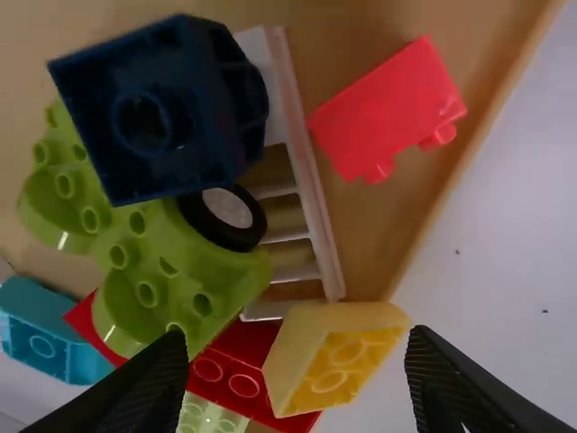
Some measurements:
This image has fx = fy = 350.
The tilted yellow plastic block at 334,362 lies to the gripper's right.
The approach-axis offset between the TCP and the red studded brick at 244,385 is 3 centimeters.
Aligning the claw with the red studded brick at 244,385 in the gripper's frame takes 2 centimeters to the left and 5 centimeters down.
